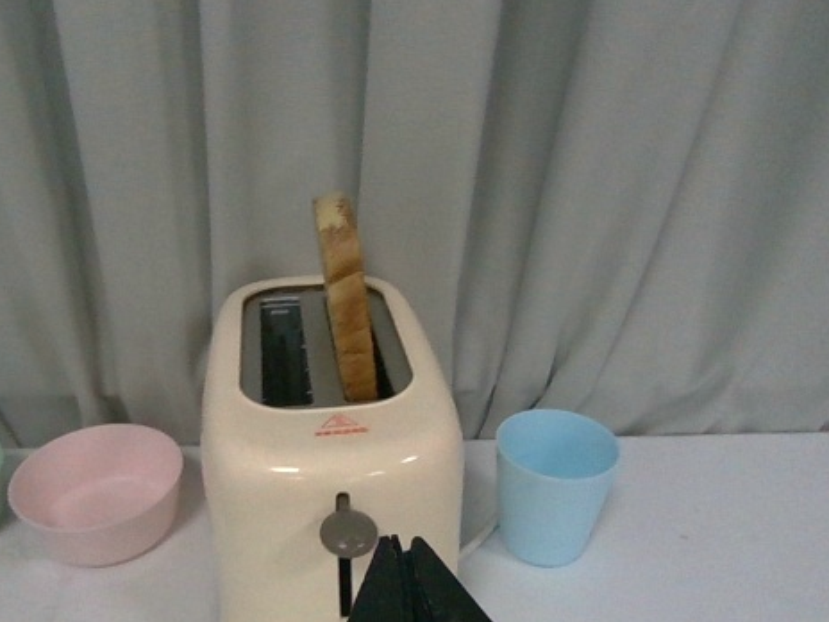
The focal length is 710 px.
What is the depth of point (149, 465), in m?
0.541
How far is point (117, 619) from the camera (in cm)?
44.2
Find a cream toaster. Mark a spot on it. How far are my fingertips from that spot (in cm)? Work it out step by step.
Where the fingertips would meet: pixel (371, 551), depth ≈ 10.0 cm
Cream toaster: pixel (311, 472), depth ≈ 31.4 cm
Ahead = object depth − fingertip depth = 31.4 − 10.0 = 21.4 cm
Right of the fingertips ≈ -1.0 cm
Down from the fingertips ≈ 1.3 cm
Total distance = √(ahead² + right² + down²) = √(21.4² + (-1.0)² + 1.3²) = 21.5 cm
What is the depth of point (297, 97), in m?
0.412
